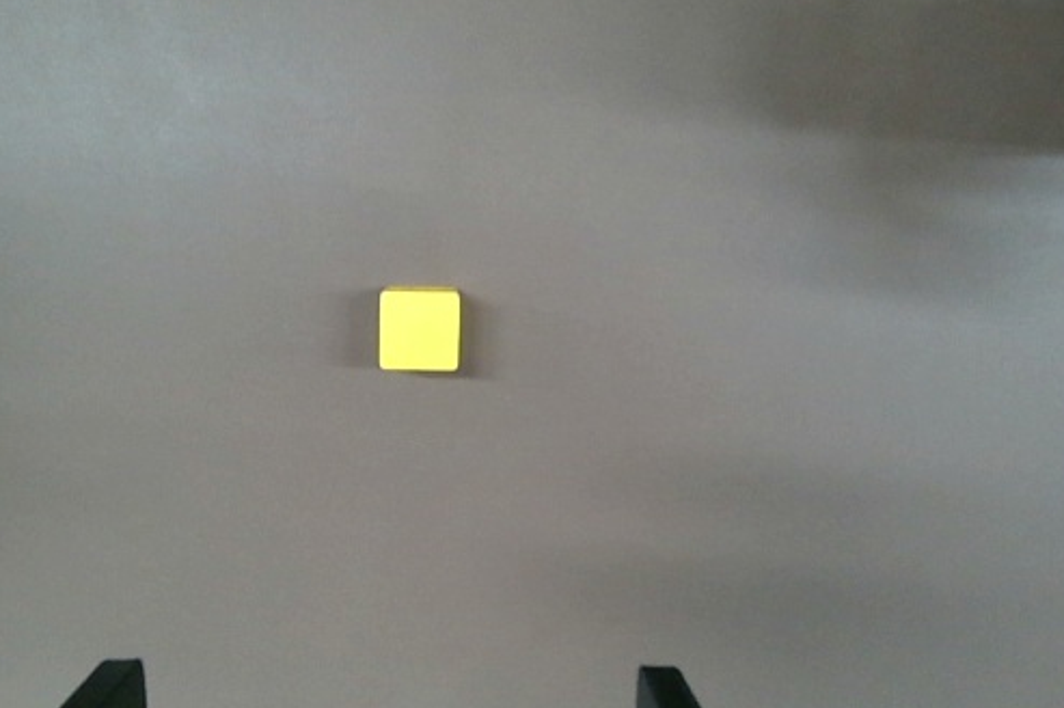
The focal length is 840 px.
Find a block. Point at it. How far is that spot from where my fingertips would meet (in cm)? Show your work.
Where the fingertips would meet: at (399, 687), depth ≈ 16.4 cm
Block: at (421, 329), depth ≈ 52.1 cm
Forward = object depth − fingertip depth = 52.1 − 16.4 = 35.7 cm
Right of the fingertips ≈ -0.9 cm
Down from the fingertips ≈ -9.3 cm
Distance = √(forward² + right² + down²) = √(35.7² + (-0.9)² + (-9.3)²) = 36.9 cm
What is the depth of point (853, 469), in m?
0.58
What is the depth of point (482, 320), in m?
0.57
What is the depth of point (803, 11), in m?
0.53
